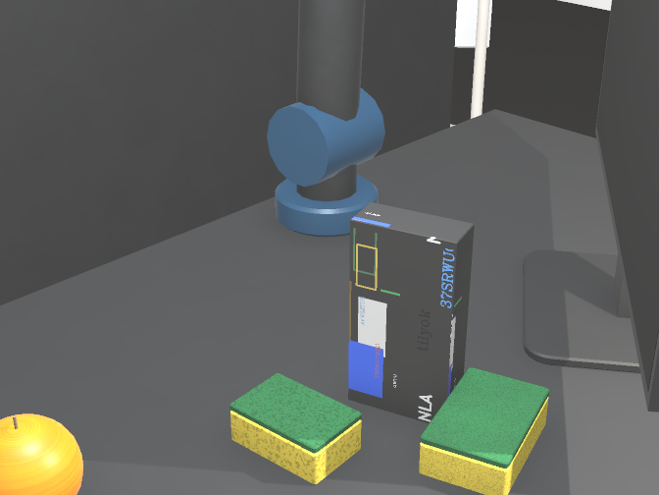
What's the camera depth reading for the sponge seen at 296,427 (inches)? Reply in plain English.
Estimated at 31 inches.
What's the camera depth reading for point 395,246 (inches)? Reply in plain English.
Estimated at 32 inches.
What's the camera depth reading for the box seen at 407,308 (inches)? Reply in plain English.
Estimated at 32 inches.
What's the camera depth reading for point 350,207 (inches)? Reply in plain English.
Estimated at 46 inches.
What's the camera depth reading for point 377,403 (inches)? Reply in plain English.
Estimated at 35 inches.
